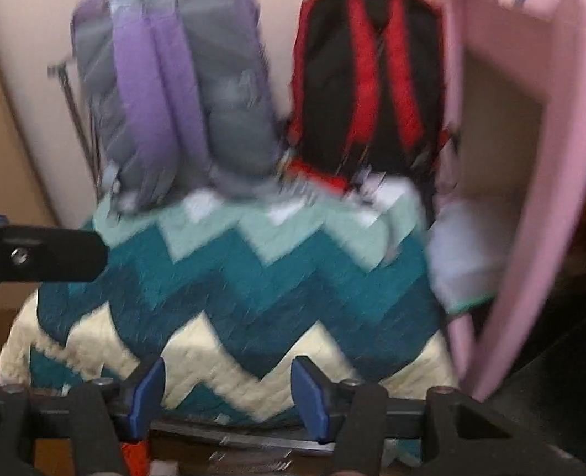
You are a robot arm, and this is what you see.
* **the point at x=305, y=38 camera depth:** 653 mm
* **distance camera to the point at x=87, y=47:** 549 mm
* **camera depth of the point at x=294, y=426:** 651 mm
